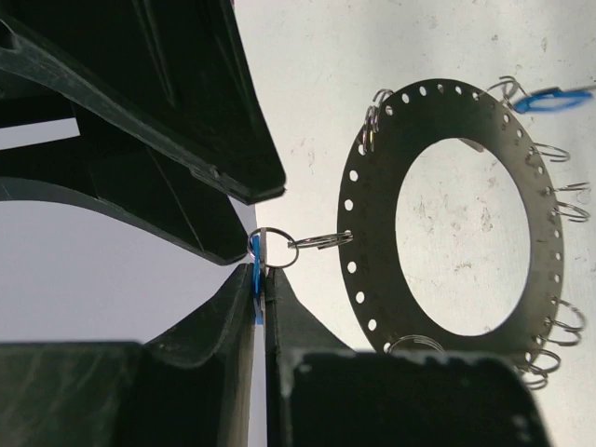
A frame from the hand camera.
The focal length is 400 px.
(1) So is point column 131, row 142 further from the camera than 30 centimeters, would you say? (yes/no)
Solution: No
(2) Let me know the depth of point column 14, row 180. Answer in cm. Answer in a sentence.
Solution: The z-distance from the camera to point column 14, row 180 is 15.1 centimeters.
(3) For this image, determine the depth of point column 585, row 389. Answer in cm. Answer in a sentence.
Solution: From where the picture was taken, point column 585, row 389 is about 31.3 centimeters away.
